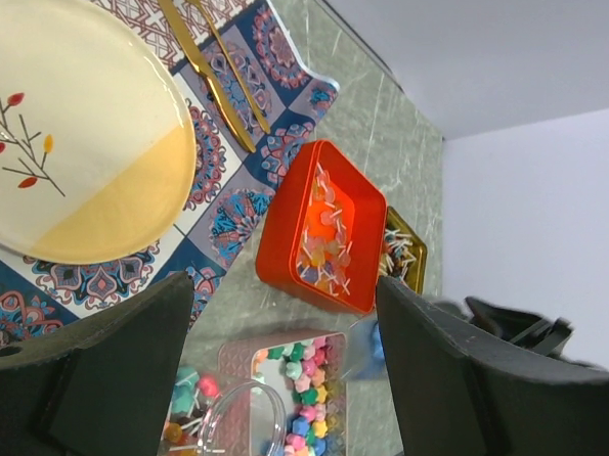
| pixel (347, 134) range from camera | 648 millimetres. |
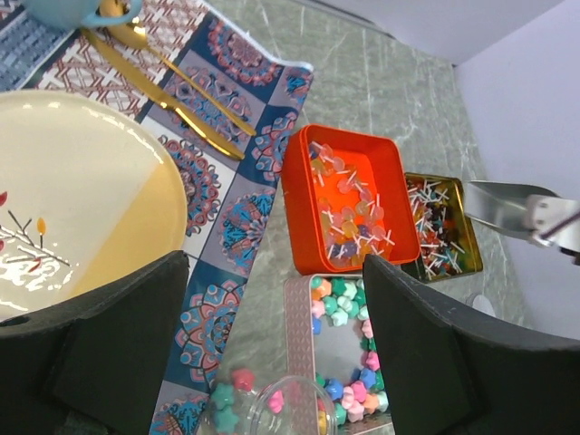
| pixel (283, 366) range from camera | 399 millimetres. |
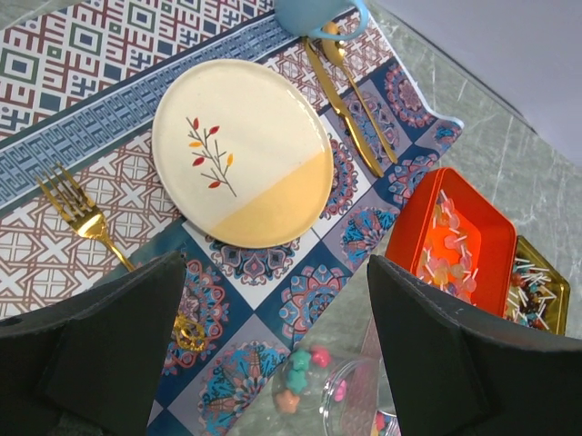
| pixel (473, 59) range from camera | 647 millimetres. |
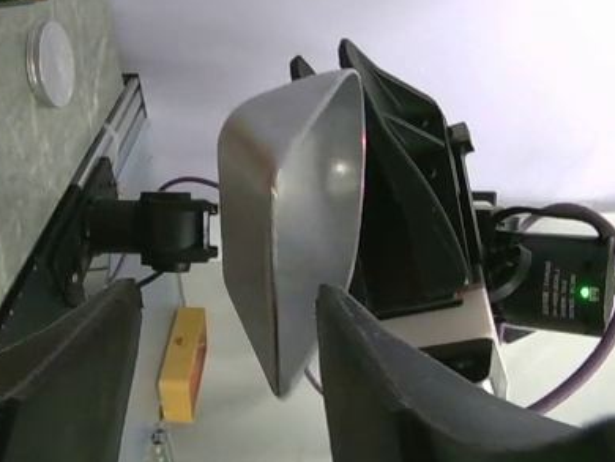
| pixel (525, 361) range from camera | 1200 millimetres. |
